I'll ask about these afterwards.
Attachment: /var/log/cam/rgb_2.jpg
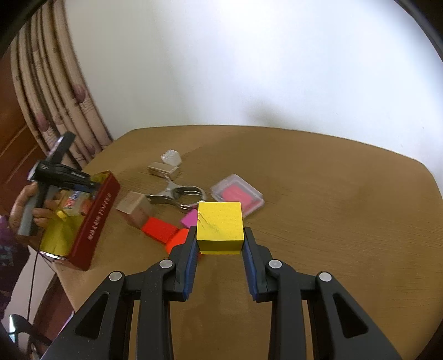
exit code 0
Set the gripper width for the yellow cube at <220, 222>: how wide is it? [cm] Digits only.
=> 3.1
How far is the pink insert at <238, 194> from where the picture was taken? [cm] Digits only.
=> 29.3
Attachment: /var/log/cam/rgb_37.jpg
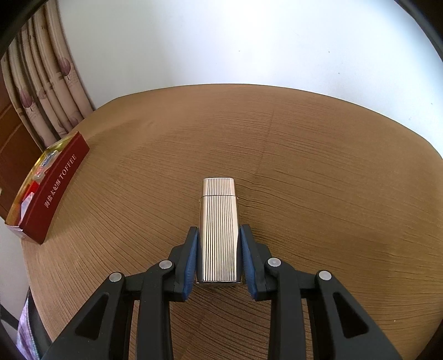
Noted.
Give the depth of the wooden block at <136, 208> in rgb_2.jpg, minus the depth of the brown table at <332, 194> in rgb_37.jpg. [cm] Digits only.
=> 10.4
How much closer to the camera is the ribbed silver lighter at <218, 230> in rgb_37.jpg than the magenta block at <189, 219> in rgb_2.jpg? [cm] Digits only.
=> 13.9
